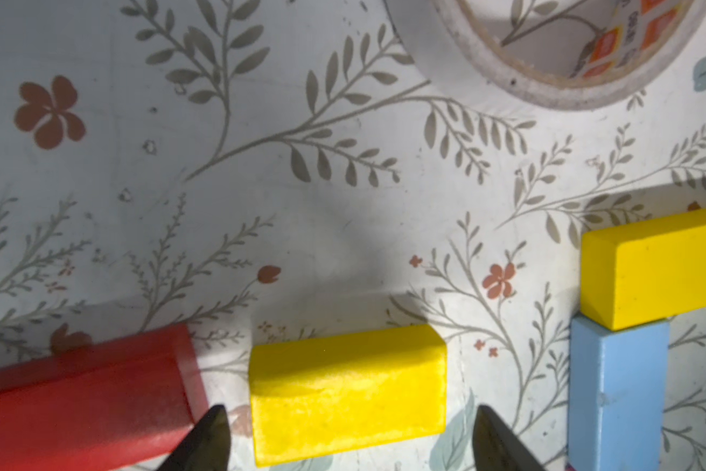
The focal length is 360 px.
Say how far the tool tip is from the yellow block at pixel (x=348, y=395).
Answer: 1.0 cm
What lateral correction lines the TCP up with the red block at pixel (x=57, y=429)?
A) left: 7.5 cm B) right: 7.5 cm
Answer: A
